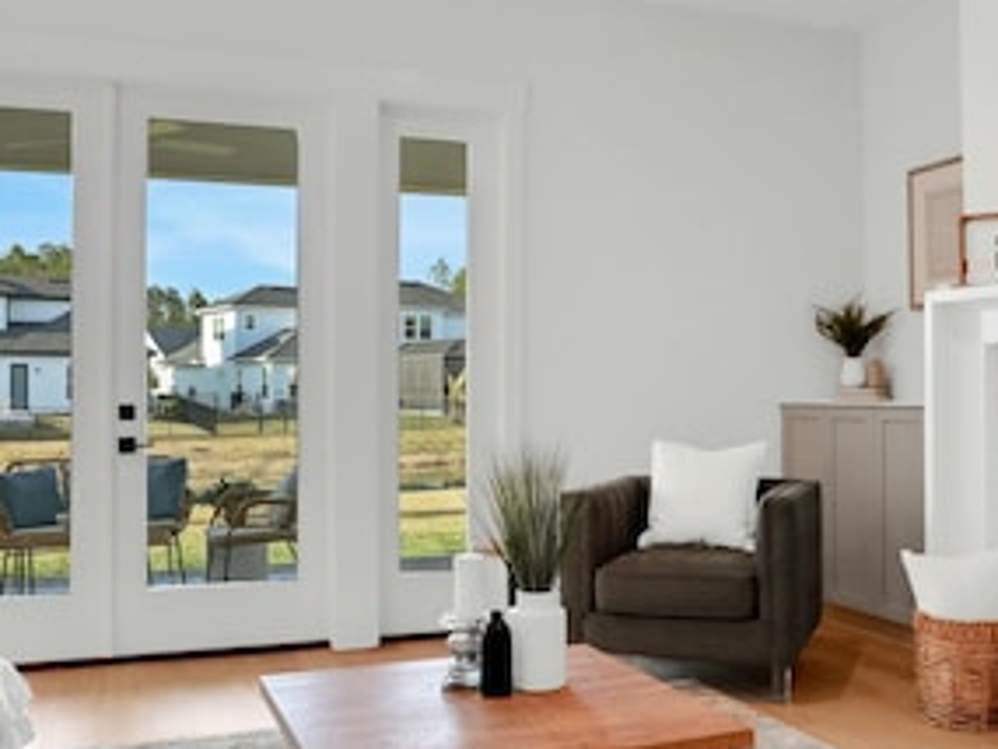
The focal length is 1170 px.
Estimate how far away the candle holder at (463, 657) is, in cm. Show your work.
Endpoints: (467, 617), (462, 689)
True size ≈ 16.6 cm
Size in the image = sqrt((467 - 462)^2 + (689 - 617)^2) = 72 px
Depth = focal length * true size / size in the image = 1170 * 16.6 / 72 = 269.8 cm
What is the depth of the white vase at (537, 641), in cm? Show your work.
Endpoints: (536, 591), (539, 693)
True size ≈ 22.9 cm
Size in the image = sqrt((539 - 536)^2 + (693 - 591)^2) = 102 px
Depth = focal length * true size / size in the image = 1170 * 22.9 / 102 = 262.7 cm
